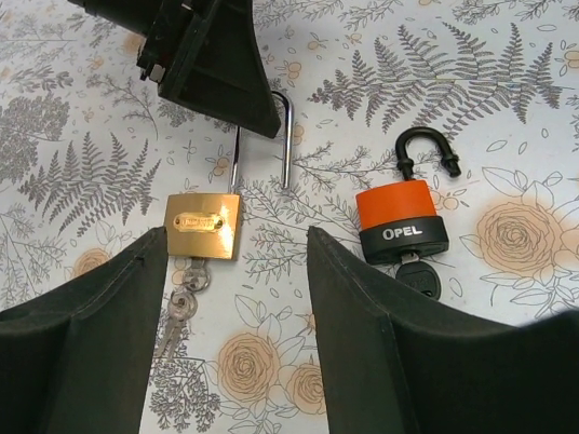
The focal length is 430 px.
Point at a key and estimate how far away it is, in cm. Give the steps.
Position in the image: (183, 302)
Opposite edges: (168, 358), (186, 290)
Span in the image = sqrt((186 - 168)**2 + (358 - 290)**2) = 70 px
Physical span ~ 4.5 cm
Depth = focal length * physical span / span in the image = 430 * 4.5 / 70 = 27.6 cm
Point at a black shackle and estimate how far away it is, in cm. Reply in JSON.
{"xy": [449, 160], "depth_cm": 25.5}
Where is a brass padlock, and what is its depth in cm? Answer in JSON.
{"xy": [202, 221], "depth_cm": 29.4}
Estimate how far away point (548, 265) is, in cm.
22.1
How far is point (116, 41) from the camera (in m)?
0.44
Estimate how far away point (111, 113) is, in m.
0.40
